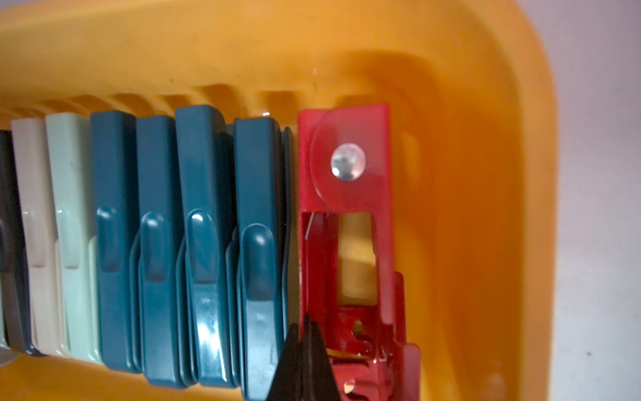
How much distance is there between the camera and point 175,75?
0.376 feet

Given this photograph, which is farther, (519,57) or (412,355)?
(412,355)

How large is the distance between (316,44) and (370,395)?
132mm

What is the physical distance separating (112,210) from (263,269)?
0.09 m

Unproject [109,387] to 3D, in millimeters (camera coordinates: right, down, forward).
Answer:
(-167, 138, 174)

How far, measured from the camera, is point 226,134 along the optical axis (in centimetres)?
12.3

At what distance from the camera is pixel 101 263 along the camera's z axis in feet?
0.41

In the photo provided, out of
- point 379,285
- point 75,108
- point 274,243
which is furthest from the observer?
point 75,108

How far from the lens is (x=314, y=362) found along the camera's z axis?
0.234 feet

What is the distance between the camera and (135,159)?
0.413 ft

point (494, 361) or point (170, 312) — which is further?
point (170, 312)

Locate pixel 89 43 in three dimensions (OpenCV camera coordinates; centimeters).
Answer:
(-9.6, -6.1, 9.2)

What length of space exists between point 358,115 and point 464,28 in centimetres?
3.4

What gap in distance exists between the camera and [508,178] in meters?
0.07

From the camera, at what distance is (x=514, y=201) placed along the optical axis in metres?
0.06

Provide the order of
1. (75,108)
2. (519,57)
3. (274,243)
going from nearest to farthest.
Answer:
(519,57) < (274,243) < (75,108)

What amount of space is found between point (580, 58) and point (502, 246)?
0.12m

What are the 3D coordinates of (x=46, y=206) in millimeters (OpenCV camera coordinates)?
(-164, 3, 130)

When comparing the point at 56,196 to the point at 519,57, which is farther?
the point at 56,196

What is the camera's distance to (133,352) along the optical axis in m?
0.12

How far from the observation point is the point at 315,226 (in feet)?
0.30

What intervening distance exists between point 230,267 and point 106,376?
16.7 cm

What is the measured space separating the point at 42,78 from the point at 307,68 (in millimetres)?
141
